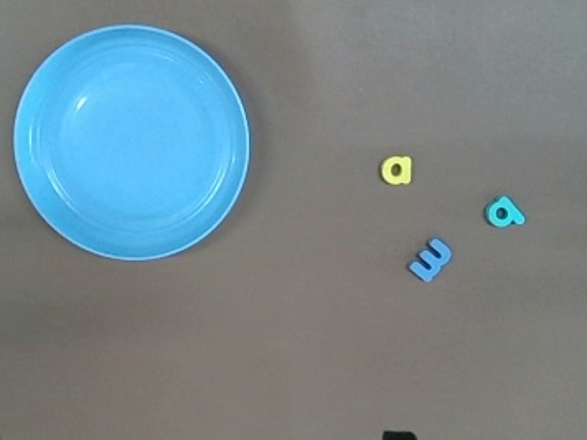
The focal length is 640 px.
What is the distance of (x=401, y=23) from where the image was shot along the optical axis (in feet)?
1.806

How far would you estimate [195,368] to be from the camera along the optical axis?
1.959 feet

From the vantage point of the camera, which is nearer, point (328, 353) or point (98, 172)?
point (98, 172)

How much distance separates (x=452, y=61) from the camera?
0.561 meters

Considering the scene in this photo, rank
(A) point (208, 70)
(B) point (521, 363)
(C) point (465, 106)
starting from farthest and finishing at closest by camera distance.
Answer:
(B) point (521, 363)
(C) point (465, 106)
(A) point (208, 70)

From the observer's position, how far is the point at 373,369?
0.614 meters

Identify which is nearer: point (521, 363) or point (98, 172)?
point (98, 172)

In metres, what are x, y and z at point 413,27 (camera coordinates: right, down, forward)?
(0.101, -0.165, 0.552)

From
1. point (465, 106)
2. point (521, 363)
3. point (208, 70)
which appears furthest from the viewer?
point (521, 363)

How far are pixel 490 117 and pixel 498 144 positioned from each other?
0.025 meters

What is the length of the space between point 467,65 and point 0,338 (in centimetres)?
48.7

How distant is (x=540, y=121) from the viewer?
57.9 centimetres

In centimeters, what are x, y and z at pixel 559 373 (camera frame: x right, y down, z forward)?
(25.1, 14.5, 63.1)

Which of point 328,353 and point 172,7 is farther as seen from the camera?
point 328,353

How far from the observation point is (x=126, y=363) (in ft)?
1.934

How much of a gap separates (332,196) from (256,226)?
0.073m

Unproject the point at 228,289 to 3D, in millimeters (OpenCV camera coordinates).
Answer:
(-60, 63, 584)

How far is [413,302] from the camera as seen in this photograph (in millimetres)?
603

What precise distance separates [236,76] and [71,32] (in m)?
0.146

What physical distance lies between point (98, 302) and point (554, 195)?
425 millimetres

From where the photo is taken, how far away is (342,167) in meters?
0.571

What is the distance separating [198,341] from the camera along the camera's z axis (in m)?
0.592

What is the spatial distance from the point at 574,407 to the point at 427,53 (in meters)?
0.367
